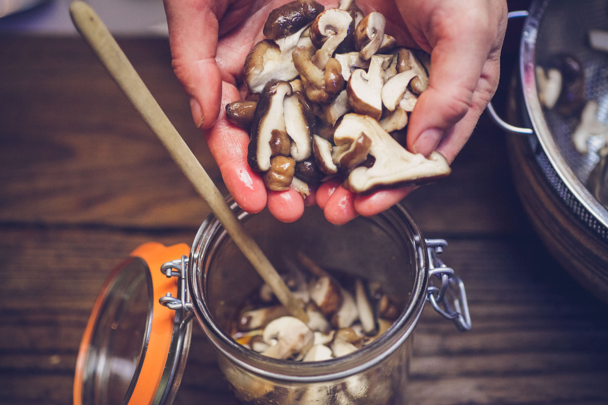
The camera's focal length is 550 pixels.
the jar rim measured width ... 92 mm
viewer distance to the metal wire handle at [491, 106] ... 292 mm
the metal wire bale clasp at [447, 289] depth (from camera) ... 244 mm
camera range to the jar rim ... 215 mm
